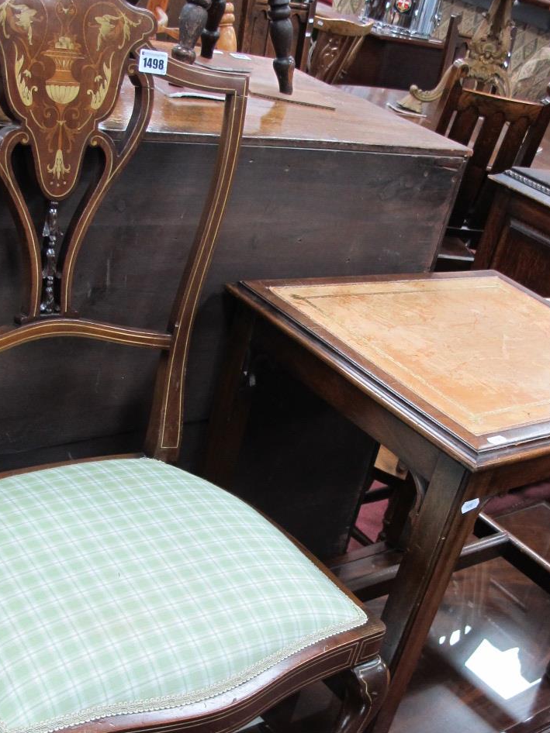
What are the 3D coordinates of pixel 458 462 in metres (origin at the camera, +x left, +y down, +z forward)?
(-0.21, 0.11, 1.11)

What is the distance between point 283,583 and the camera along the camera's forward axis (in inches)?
43.4

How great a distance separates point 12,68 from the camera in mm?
1062

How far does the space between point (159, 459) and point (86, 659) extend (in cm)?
46

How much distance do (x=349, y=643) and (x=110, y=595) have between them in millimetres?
293

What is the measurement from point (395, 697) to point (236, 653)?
1.24ft

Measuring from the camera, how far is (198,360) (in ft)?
5.06

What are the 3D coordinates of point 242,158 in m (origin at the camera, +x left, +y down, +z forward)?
(0.05, -0.29, 1.40)

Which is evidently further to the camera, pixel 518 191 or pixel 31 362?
pixel 518 191

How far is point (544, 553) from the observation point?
198 centimetres

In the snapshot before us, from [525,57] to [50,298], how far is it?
7.66 metres

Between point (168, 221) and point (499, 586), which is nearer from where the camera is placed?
point (168, 221)

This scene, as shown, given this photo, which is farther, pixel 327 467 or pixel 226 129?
pixel 327 467

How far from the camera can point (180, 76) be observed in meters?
1.21

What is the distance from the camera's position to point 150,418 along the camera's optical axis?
1.37 metres

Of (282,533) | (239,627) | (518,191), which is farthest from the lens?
(518,191)

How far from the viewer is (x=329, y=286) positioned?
57.8 inches

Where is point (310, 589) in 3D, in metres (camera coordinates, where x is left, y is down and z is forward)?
(-0.04, 0.26, 1.12)

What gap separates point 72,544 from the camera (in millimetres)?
1045

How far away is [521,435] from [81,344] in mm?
618

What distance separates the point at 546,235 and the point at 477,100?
528mm

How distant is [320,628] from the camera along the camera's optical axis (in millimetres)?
1089

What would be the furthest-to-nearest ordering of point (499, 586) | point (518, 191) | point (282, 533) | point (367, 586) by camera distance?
point (518, 191)
point (499, 586)
point (367, 586)
point (282, 533)
